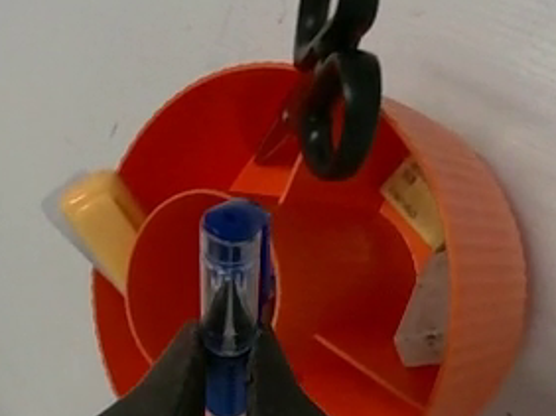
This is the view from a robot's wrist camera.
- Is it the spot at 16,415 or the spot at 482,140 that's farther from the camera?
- The spot at 16,415.
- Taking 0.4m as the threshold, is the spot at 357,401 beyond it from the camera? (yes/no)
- No.
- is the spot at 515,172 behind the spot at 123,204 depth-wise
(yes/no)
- Yes.
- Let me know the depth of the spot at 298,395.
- 0.107m.
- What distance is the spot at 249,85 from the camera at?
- 0.271m.
